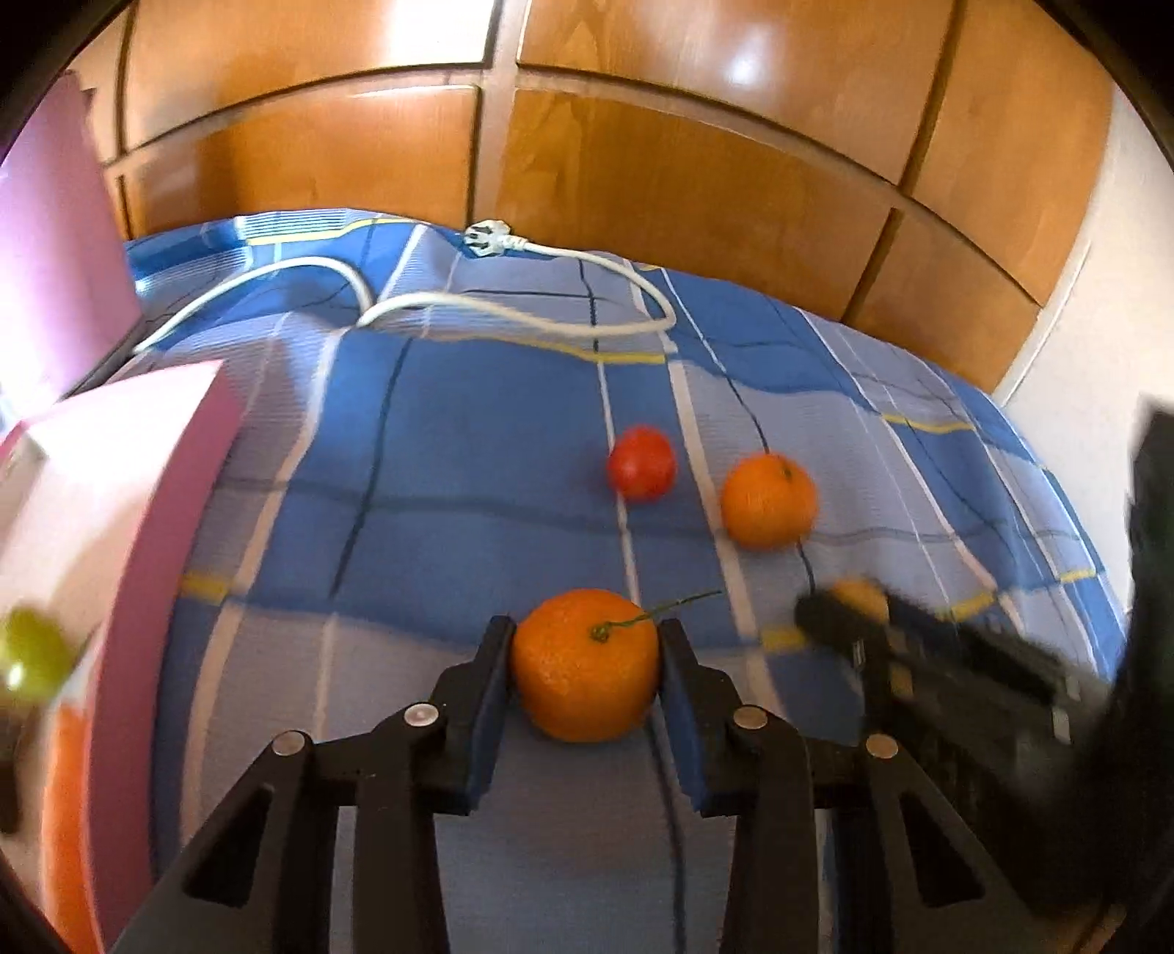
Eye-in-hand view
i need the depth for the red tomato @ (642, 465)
The depth is 162 mm.
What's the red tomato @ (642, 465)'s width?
I'd say 26 mm.
